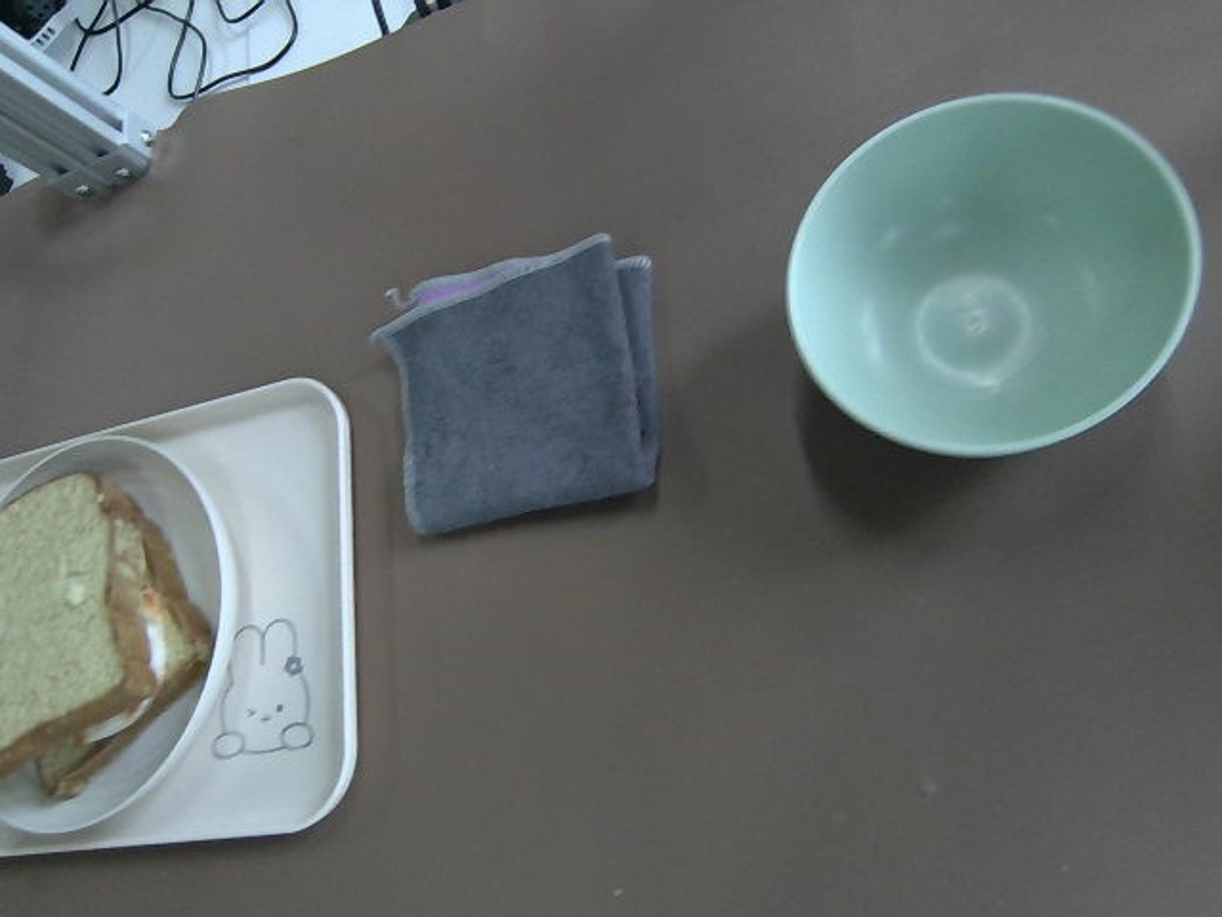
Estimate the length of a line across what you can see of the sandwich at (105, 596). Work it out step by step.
True size: about 14.6 cm
Edges: (105, 480), (105, 763)
Apparent size = 763 - 480 = 283 px
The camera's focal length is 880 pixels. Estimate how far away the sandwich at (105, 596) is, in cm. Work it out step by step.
Depth = focal length * true size / apparent size = 880 * 14.6 / 283 = 45.4 cm
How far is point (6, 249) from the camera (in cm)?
59.5
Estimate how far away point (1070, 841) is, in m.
0.311
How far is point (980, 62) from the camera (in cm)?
38.9
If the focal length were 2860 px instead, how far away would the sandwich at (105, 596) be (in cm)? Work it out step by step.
Depth = focal length * true size / apparent size = 2860 * 14.6 / 283 = 147.5 cm
